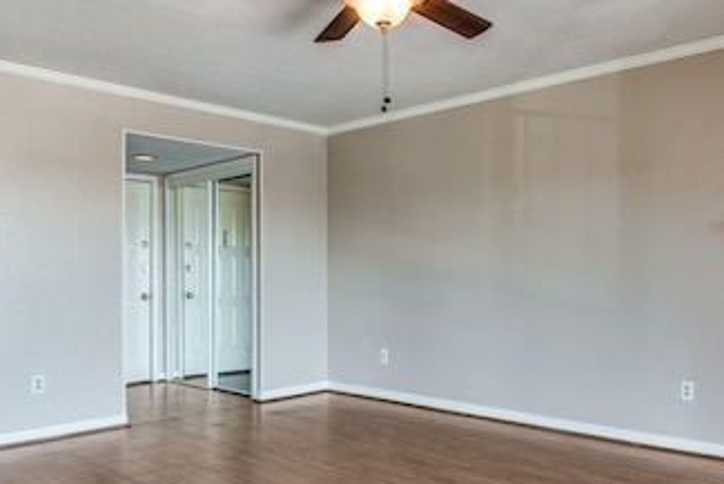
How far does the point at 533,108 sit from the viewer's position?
4777mm

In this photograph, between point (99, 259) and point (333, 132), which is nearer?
point (99, 259)

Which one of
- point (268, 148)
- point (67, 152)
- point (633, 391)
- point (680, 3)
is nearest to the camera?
point (680, 3)

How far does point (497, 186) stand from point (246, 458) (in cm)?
268

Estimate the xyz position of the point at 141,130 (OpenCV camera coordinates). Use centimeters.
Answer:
(-167, -84, 521)

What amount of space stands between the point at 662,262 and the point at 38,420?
4.32 m

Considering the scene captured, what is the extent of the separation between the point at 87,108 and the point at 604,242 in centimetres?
380

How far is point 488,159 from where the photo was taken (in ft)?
16.7

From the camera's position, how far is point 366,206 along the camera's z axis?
19.6 feet

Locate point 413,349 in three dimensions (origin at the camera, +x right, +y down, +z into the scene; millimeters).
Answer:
(459, 932, 5545)

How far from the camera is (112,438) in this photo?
4.66 meters

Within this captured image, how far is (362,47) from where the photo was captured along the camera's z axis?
4.11 m

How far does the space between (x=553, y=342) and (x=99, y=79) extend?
377cm

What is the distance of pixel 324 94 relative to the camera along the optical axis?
5186 mm

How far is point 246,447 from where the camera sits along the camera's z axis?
436 cm

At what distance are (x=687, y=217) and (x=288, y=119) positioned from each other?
353 centimetres

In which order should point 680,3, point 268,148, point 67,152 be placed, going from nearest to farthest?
point 680,3, point 67,152, point 268,148

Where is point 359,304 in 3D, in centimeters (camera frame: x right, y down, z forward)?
(0, 59, 600)

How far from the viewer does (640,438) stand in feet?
13.3

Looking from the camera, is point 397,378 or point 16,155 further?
point 397,378

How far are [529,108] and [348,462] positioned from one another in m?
2.84

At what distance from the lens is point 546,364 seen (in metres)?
4.60

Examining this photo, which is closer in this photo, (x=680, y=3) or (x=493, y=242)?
(x=680, y=3)
